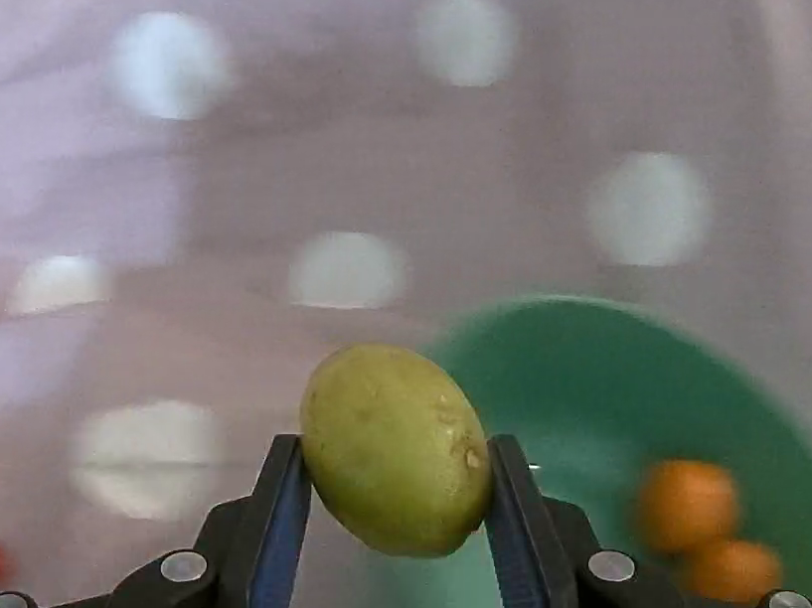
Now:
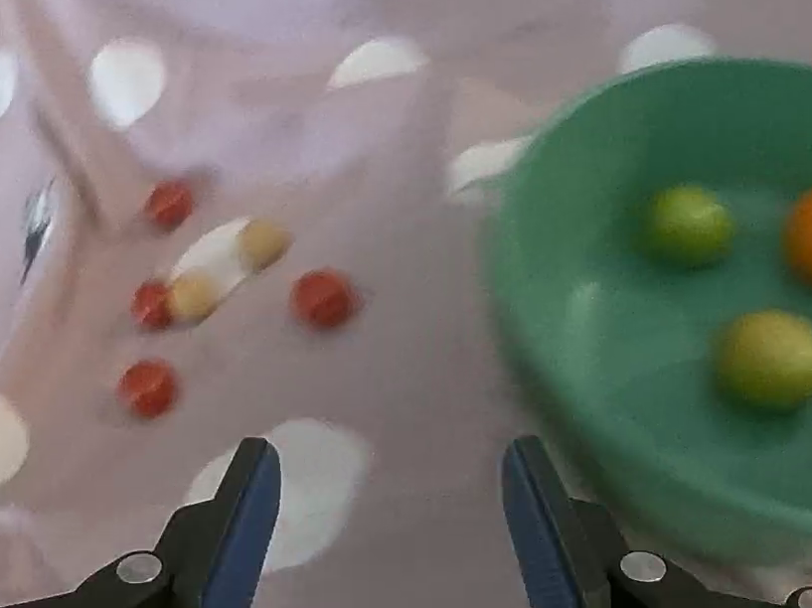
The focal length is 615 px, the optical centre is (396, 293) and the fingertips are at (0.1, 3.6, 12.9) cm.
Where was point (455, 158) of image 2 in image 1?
[92, 431]
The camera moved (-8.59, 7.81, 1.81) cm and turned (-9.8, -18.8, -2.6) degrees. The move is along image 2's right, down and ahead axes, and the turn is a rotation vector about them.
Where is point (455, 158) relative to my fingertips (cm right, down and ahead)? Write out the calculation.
Match in image 1: (92, 431)
Lens distortion: too large to triangulate
Depth ≈ 29.4 cm
Right of the camera ≈ 2.9 cm
Down from the camera ≈ -6.6 cm
Offset = (right, down, depth) − fingertips = (2.9, -6.6, 29.4) − (0.1, 3.6, 12.9) = (2.8, -10.2, 16.5) cm
Between the fingers? no
